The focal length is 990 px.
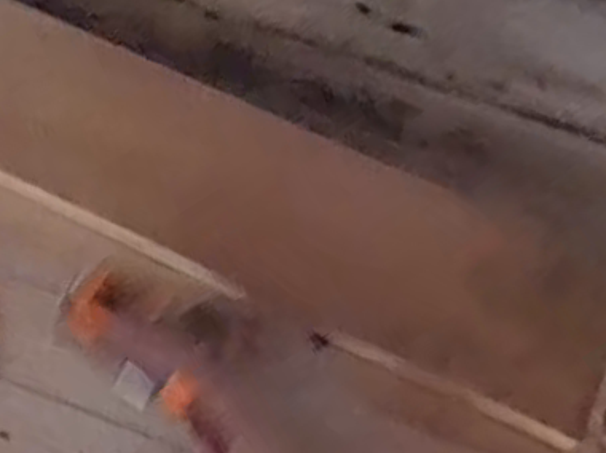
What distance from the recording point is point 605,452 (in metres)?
1.350

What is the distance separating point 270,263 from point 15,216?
15.0 cm

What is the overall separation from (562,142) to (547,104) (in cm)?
2.7

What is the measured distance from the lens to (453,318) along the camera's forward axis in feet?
1.887

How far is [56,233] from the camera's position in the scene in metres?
0.562

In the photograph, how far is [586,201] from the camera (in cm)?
64.2

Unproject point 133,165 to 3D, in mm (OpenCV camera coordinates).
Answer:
(-98, -35, 573)

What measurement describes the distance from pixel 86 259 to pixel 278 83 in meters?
0.174

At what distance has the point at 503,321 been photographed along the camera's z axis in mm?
584

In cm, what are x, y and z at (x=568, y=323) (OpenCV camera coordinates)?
(15.1, 5.7, 59.9)

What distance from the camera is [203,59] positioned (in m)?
0.646

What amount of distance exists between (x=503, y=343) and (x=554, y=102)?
17.3 cm

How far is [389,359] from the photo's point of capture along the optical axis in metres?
0.555

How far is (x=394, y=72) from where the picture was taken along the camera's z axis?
2.143ft

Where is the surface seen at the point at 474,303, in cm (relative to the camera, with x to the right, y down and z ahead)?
(9.6, 4.5, 58.3)

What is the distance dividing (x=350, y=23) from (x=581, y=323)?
0.234 m

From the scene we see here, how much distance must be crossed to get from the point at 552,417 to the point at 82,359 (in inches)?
10.20

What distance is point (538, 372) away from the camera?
574 mm
